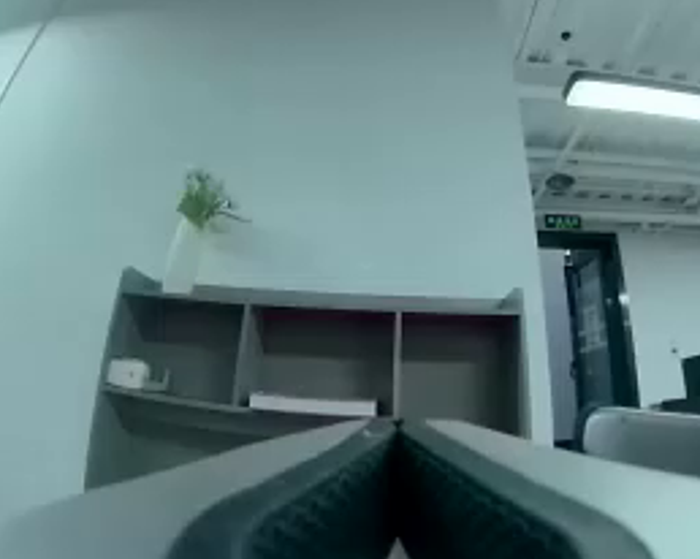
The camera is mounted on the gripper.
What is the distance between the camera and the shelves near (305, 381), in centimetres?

Looks like 91.9 centimetres.

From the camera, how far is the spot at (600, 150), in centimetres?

It's 255.9 centimetres away.

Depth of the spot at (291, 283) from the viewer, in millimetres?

993 millimetres or so.

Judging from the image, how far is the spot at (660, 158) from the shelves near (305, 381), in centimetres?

approx 306.7 centimetres

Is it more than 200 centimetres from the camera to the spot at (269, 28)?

Nope

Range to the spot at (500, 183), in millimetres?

Close to 1017 millimetres.

